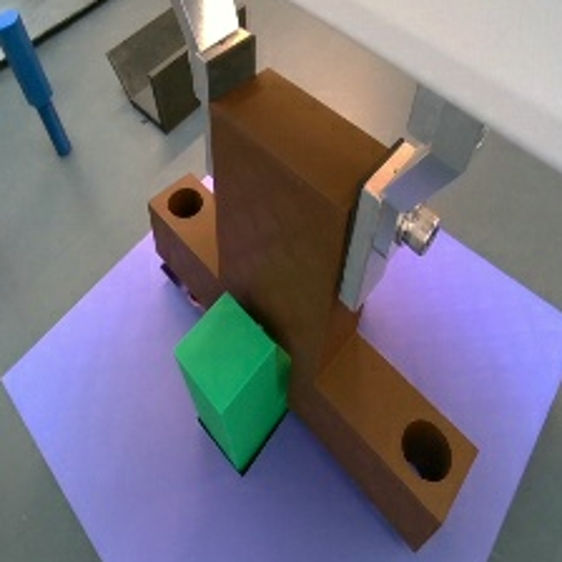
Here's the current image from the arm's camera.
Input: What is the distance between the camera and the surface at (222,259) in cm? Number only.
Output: 18.3
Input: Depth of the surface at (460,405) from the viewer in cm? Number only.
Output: 19.9
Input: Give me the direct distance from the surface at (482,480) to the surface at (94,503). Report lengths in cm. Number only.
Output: 18.4
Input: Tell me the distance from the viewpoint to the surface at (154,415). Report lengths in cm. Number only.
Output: 20.1
